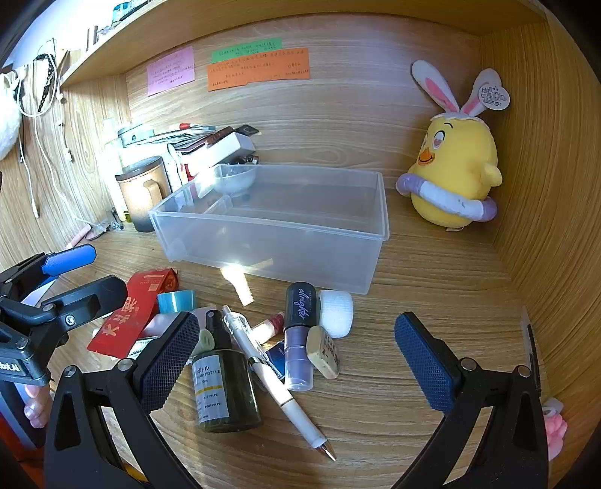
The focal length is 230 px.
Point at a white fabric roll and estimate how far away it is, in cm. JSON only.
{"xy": [335, 312], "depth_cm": 17.6}
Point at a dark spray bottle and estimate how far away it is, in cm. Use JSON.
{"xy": [222, 387], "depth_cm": 11.8}
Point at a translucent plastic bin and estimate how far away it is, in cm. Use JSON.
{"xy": [271, 233], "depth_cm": 20.4}
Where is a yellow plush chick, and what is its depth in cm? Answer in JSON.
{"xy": [450, 165], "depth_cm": 23.3}
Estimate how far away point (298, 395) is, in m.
0.147
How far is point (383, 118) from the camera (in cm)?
34.3
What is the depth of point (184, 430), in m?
0.119
